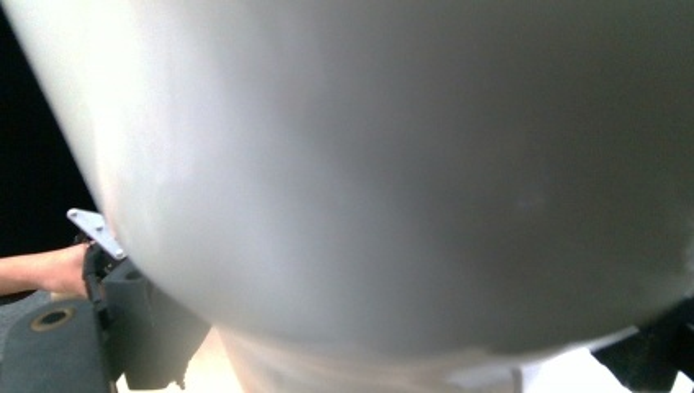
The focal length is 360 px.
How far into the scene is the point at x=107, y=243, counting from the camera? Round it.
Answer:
15 in.
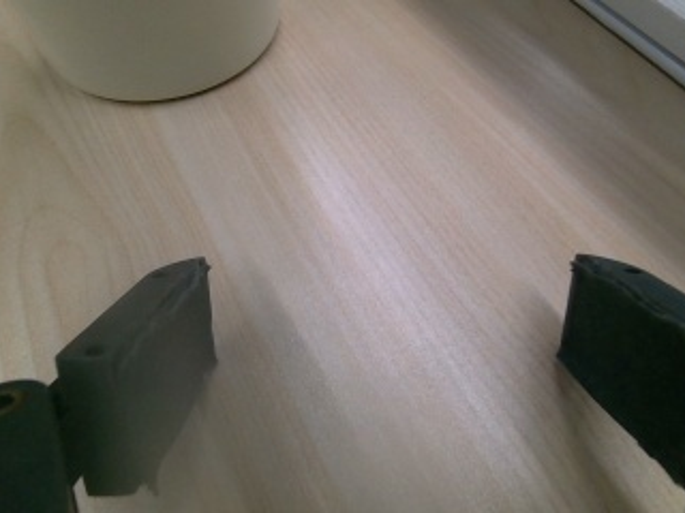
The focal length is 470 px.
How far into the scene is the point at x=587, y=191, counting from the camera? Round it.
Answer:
5 in.
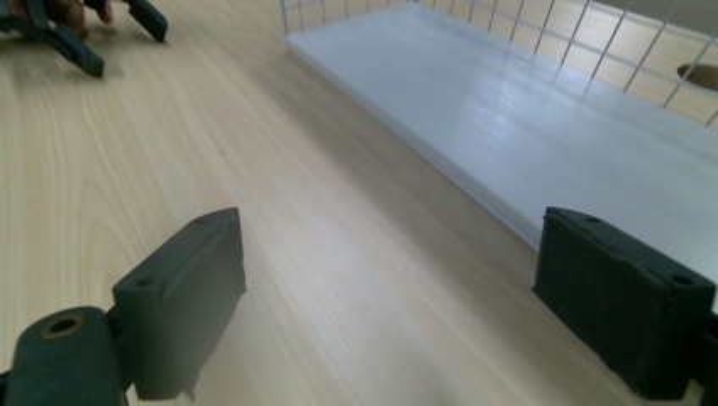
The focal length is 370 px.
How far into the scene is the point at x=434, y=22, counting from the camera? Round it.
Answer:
14 in.
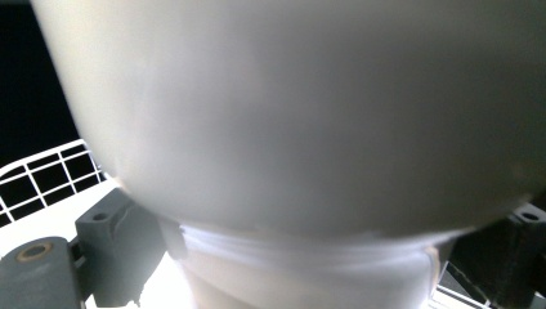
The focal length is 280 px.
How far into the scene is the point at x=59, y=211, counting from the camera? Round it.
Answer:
10 in.
